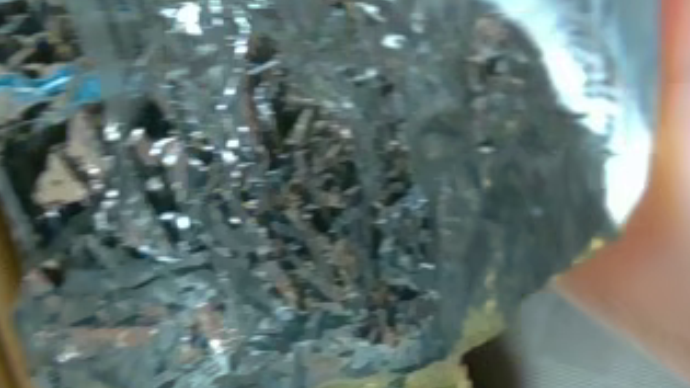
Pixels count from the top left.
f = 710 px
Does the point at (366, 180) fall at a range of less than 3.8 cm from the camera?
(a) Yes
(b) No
b

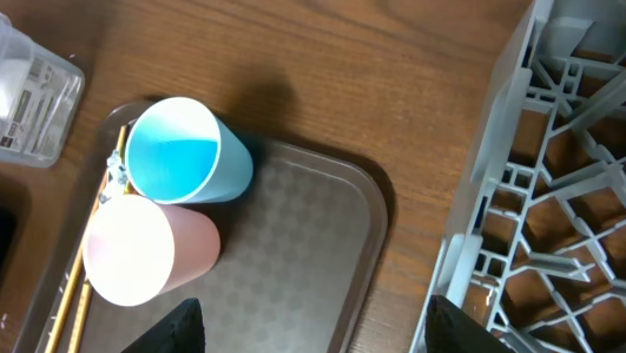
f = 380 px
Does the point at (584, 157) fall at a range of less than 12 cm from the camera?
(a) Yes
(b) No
b

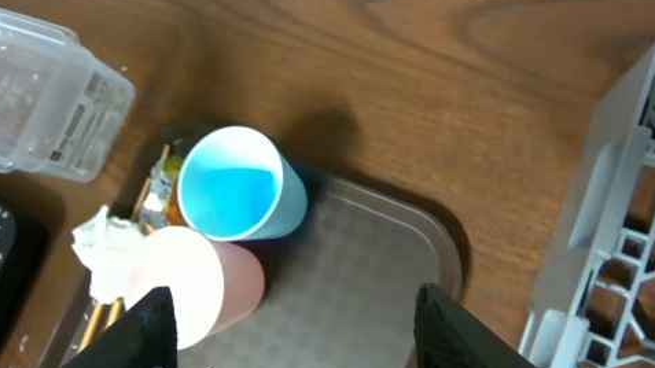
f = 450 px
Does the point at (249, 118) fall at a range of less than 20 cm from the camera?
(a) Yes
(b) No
b

